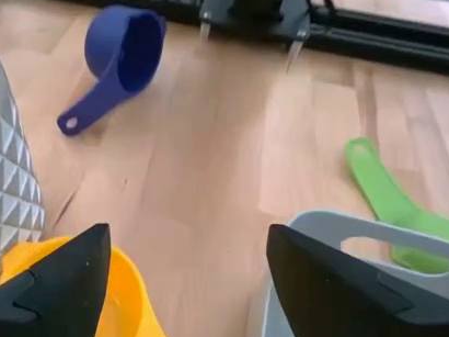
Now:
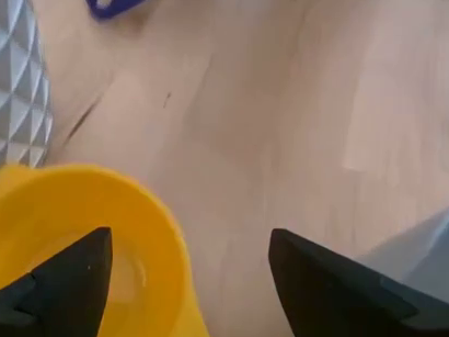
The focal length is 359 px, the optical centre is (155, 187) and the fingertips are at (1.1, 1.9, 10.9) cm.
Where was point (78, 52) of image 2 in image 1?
[56, 161]
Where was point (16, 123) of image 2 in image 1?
[23, 215]
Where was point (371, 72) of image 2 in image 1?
[271, 141]
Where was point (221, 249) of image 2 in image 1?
[176, 287]
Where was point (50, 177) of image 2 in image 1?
[49, 245]
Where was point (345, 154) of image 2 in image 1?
[260, 200]
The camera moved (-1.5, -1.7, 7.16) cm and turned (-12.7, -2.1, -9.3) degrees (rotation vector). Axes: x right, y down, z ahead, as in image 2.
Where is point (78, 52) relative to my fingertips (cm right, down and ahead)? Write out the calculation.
In image 1: (56, 161)
Lens distortion: small, but the point shifts too little to triangulate reliably
Estimated depth ≈ 20.8 cm
Right of the camera = (x − centre x) × depth / focal length = (78 − 155) × 20.8 / 359 = -4.5 cm
Down from the camera = (y − centre y) × depth / focal length = (52 − 187) × 20.8 / 359 = -7.8 cm
From the fingertips = (right, down, depth) − fingertips = (-4.5, -7.8, 20.8) − (1.1, 1.9, 10.9) = (-5.6, -9.7, 9.9) cm
Between the fingers? no
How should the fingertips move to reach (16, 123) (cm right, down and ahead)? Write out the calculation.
In image 1: (23, 215)
Lens distortion: small
Without the rotation = (23, 215) rotated by (12.7, 2.1, 9.3) degrees = (40, 115)
Parallax in x = 40 − 16 = 24 px
Pixels from centre = 40 − 155 = -115 px
Depth = (focal length × move right − pixels from centre × move ahead) / parallax = (359 × (-1.5) − (-115) × 7.16) / 24 = (-538.5 − (-823.4)) / 24 = 284.9 / 24 = 11.9 cm
Right of the camera = (x − centre x) × depth / focal length = (16 − 155) × 11.9 / 359 = -4.6 cm
Down from the camera = (y − centre y) × depth / focal length = (123 − 187) × 11.9 / 359 = -2.1 cm
From the fingertips = (right, down, depth) − fingertips = (-4.6, -2.1, 11.9) − (1.1, 1.9, 10.9) = (-5.7, -4.0, 1.0) cm
Between the fingers? no
